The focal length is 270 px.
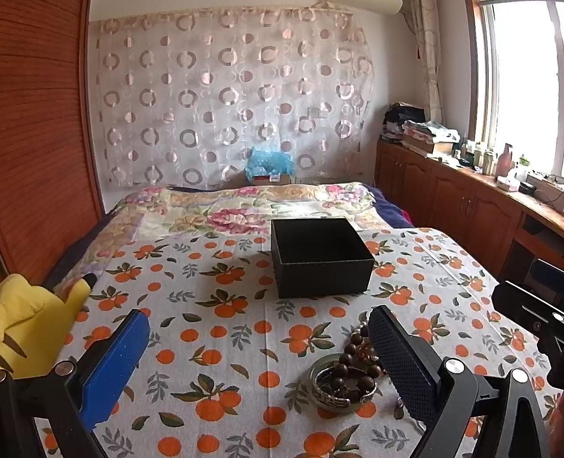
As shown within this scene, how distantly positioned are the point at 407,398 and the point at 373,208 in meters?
1.409

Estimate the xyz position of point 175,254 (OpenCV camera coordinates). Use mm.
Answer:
(-180, 44, 438)

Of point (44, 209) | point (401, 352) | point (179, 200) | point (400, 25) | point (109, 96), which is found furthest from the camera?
point (400, 25)

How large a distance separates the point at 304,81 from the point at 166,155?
1.253 m

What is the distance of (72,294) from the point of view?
0.536 m

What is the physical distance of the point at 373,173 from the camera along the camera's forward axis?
2387 mm

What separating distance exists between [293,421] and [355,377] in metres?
0.079

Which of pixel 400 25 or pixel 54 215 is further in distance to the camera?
pixel 400 25

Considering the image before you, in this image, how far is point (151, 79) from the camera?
169.7 centimetres

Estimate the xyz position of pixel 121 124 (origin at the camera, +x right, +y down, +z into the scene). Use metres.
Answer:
(-1.264, -0.853, 1.791)

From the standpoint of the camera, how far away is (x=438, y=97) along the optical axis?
1781 millimetres

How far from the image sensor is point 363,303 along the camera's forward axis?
1.150 feet

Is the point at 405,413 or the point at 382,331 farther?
the point at 405,413

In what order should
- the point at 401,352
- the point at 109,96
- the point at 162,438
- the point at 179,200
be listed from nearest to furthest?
the point at 401,352, the point at 162,438, the point at 179,200, the point at 109,96

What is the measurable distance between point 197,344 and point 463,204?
1.640 m

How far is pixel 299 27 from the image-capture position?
172.5 centimetres

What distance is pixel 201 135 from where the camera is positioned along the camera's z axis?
1985mm

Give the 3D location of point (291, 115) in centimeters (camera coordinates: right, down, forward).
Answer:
(9.0, -91.6, 207.0)

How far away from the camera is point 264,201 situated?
1.424 meters

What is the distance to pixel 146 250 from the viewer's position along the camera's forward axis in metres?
0.443

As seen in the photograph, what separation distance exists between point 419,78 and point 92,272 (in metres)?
2.697

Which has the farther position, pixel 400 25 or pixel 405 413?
pixel 400 25

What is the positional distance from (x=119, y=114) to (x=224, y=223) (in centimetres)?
147.5
